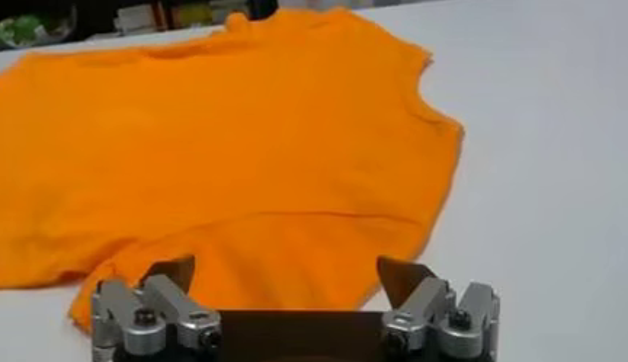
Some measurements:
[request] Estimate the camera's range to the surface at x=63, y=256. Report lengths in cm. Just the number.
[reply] 28.6
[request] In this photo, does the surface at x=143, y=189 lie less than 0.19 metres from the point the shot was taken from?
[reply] No
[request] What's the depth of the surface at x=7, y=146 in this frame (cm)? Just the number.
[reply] 42.6
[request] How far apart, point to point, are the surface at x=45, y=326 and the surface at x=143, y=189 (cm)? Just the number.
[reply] 12.0
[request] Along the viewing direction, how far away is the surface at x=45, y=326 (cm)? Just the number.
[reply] 24.9
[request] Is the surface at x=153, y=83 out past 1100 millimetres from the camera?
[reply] No
